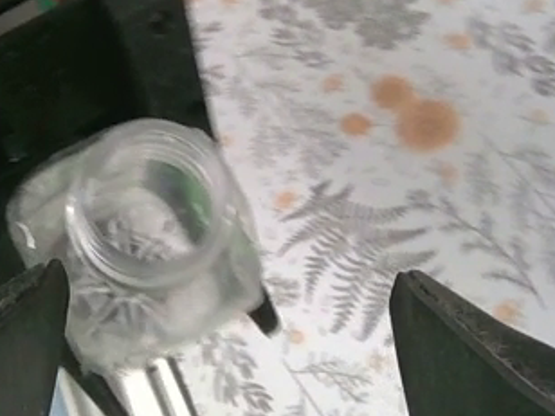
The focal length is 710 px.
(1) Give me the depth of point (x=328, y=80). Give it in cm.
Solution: 58.8 centimetres
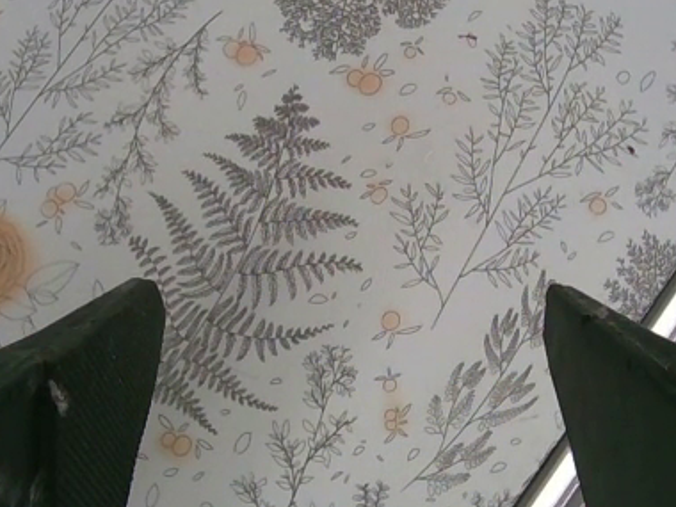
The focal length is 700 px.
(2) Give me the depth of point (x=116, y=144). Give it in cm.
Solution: 32.2 centimetres
